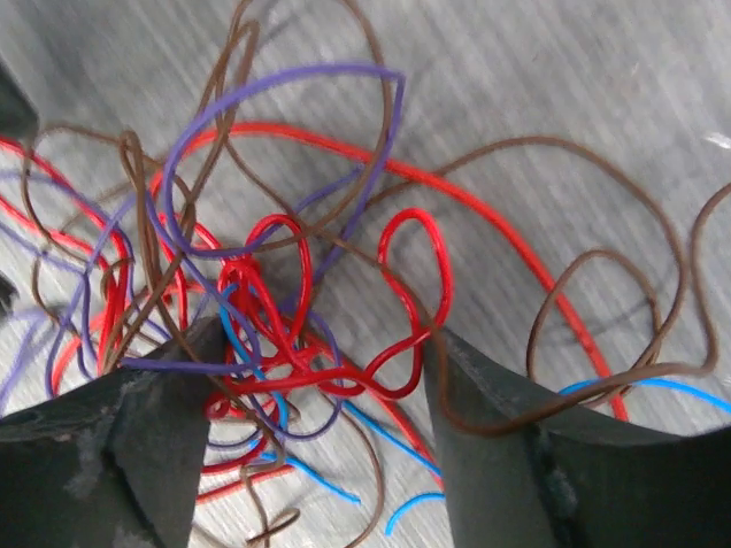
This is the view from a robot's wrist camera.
At what distance from the camera does point (x=646, y=46) appear? (in centimetres) A rough figure will do. Leave out the unit.
Answer: 12
how far between point (x=646, y=46) and point (x=315, y=156)
(in centimetres) A rough figure will do. Leave out the unit.
Answer: 9
Find the depth of point (x=183, y=99). (in centimetres) A rough figure will do. Leave out the unit.
Answer: 15
What depth does the camera see point (x=539, y=37) at? (in centimetres) A rough figure will do. Leave out the unit.
Answer: 13
Is point (x=92, y=401) out past 6 centimetres from the camera?
Answer: Yes.
